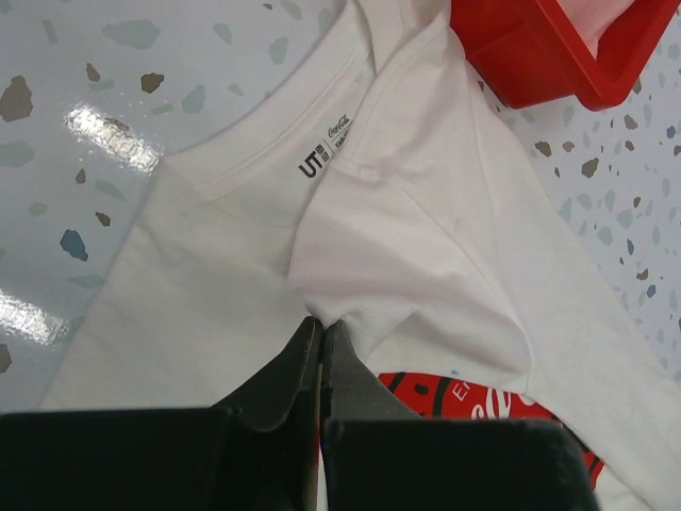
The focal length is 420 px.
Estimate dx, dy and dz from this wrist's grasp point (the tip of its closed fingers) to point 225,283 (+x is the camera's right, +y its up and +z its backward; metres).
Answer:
(-0.058, 0.011, -0.078)

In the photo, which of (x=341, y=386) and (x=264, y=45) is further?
(x=264, y=45)

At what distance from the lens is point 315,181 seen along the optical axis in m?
0.245

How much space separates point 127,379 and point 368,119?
0.199 metres

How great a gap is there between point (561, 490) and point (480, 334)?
0.251m

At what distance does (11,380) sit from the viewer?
187 millimetres

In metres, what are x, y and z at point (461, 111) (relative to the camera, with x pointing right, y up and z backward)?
(0.076, 0.099, -0.277)

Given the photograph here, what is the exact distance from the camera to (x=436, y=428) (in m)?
0.033

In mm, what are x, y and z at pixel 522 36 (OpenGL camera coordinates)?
(102, 129, -238)

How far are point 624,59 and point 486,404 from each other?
24.6 centimetres

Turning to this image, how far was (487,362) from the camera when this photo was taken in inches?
11.32

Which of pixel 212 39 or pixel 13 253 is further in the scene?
pixel 212 39

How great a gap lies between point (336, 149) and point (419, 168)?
0.055m

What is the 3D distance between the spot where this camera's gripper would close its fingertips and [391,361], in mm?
130

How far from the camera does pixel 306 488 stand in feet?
0.226

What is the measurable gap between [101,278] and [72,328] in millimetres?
27

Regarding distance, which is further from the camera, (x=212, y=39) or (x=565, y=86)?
(x=565, y=86)

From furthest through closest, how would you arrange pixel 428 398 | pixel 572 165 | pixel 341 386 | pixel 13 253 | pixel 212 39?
pixel 572 165
pixel 428 398
pixel 212 39
pixel 13 253
pixel 341 386

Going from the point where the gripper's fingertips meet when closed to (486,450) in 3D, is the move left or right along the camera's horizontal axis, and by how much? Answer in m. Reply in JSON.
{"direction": "right", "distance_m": 0.019}

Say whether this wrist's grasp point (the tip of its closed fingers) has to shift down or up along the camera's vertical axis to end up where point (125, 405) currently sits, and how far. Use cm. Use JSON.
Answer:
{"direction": "down", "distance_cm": 4.9}

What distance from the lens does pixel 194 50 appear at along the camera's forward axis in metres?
0.214

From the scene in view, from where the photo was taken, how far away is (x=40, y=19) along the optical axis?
186 millimetres

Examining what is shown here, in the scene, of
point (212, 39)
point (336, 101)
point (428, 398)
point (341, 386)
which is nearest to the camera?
point (341, 386)

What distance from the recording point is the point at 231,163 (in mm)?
225

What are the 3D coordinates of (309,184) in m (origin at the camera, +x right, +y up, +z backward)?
(-0.022, 0.043, -0.243)

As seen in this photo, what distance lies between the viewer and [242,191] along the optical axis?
22.7 centimetres

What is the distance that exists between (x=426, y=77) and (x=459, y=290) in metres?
0.142
